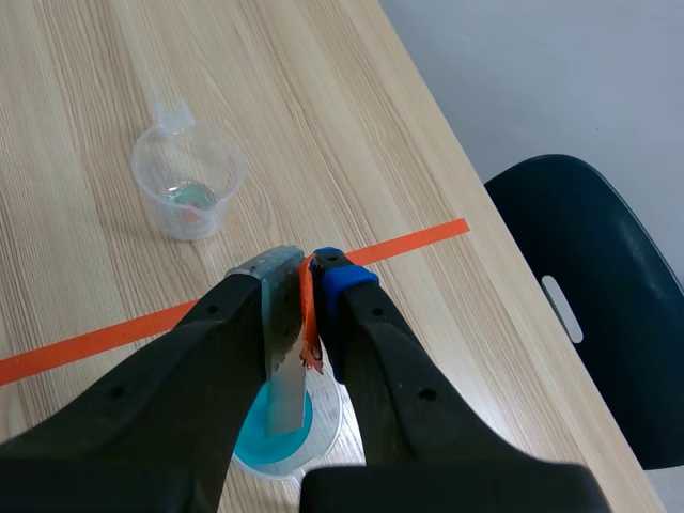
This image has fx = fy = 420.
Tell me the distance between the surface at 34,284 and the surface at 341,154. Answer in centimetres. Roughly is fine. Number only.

35

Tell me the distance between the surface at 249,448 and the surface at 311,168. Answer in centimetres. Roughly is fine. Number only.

32

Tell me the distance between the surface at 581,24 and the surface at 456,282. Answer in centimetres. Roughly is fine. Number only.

65

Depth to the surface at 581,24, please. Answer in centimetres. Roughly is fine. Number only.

80

